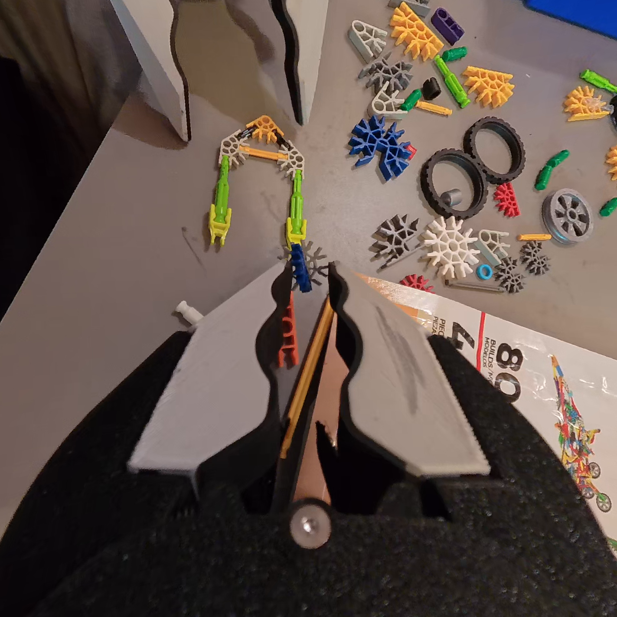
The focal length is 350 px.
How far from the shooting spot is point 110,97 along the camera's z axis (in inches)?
11.31

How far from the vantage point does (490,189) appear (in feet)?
0.740

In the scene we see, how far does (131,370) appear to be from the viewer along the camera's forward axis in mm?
154

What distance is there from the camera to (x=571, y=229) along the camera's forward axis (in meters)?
0.233

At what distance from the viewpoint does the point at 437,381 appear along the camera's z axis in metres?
0.081

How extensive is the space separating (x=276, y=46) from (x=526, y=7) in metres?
0.209

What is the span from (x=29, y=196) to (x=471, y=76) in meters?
0.275

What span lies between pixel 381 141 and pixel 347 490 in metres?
0.185

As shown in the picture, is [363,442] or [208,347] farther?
[208,347]

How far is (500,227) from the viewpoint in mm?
223

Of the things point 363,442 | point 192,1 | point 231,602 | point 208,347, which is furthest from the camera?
point 192,1

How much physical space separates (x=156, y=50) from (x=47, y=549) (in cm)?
16.6

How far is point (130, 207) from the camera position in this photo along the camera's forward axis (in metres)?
0.164

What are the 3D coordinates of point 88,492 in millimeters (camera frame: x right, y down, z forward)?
(-37, 31, 60)

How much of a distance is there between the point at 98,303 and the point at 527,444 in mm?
163

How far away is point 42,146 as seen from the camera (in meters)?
0.193

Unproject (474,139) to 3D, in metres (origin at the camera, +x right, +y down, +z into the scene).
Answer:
(0.105, -0.107, 0.219)

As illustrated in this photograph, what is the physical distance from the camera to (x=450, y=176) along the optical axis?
0.218 meters

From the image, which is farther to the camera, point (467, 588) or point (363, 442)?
point (363, 442)

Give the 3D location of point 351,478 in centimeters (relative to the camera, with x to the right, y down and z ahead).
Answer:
(1.9, 7.5, 15.5)

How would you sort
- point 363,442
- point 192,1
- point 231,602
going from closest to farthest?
point 231,602, point 363,442, point 192,1

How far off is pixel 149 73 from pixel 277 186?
72mm

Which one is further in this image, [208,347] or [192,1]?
[192,1]
